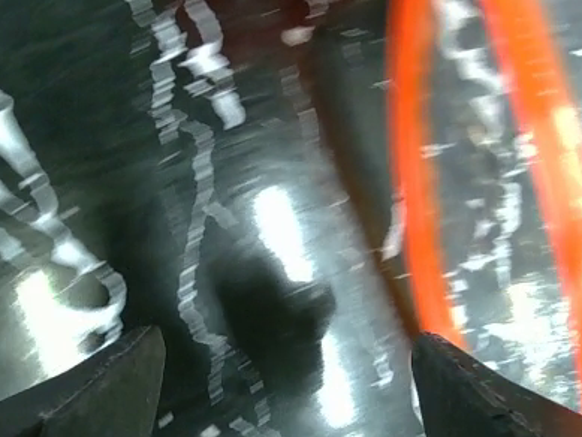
- depth check: the surface at (x=452, y=180) vs the surface at (x=2, y=240), which is farther
Answer in JSON.
- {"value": "surface at (x=452, y=180)"}
- Give me the range from the camera to the surface at (x=271, y=59). Report lengths in cm. Answer in JSON.
- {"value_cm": 19.3}
- Judging from the image, how far is the surface at (x=2, y=240) from the surface at (x=271, y=59), in cm? Answer in JSON.
- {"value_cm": 10.1}
- Roughly how far is the surface at (x=452, y=180) from the surface at (x=95, y=328) in the actual scene, in cm? Answer in JSON.
- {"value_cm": 12.9}
- Is it the surface at (x=121, y=379) or the surface at (x=3, y=373) that's closer to the camera? Answer in JSON.
- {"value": "surface at (x=121, y=379)"}
